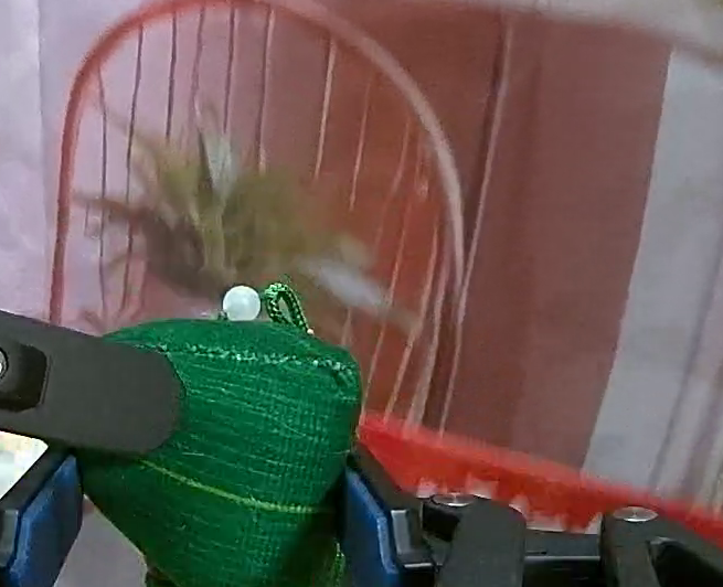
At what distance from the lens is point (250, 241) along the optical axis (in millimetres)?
648

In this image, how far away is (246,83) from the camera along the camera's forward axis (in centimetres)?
61.5

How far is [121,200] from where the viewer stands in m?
0.71

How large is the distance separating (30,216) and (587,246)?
1.791 feet

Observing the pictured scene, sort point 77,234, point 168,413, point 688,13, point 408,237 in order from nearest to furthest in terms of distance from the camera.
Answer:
point 168,413
point 688,13
point 408,237
point 77,234

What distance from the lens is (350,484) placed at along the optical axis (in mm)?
128

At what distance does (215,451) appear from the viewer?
129mm

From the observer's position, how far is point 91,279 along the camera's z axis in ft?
2.47

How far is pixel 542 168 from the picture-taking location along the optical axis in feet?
1.70

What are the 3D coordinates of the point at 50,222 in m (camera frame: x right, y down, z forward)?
(-0.303, -0.070, 0.765)

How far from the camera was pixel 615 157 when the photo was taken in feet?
1.62

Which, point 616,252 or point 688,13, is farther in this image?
point 616,252

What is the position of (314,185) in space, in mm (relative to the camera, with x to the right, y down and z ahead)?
(-34, -79, 606)

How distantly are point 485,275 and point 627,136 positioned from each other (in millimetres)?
137

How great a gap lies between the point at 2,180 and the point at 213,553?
0.76 metres

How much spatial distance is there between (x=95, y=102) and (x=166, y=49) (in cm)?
9.9

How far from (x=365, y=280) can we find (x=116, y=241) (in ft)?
0.84

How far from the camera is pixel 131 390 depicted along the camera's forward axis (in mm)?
119

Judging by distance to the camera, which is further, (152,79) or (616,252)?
(152,79)

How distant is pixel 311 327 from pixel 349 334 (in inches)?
1.32

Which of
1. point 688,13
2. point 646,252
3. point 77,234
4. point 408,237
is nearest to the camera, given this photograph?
point 688,13

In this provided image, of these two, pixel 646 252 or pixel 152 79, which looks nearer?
pixel 646 252

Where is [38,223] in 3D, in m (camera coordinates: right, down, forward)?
(-0.321, -0.070, 0.776)
